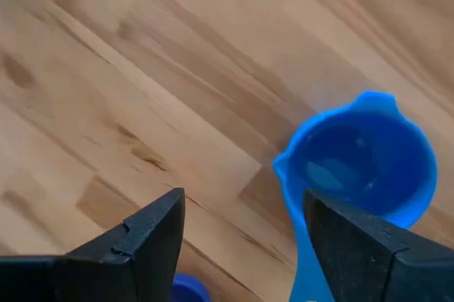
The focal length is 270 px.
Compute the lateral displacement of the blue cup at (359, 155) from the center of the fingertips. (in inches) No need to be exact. 3 in to the right
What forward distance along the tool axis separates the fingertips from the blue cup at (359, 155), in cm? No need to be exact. about 7 cm
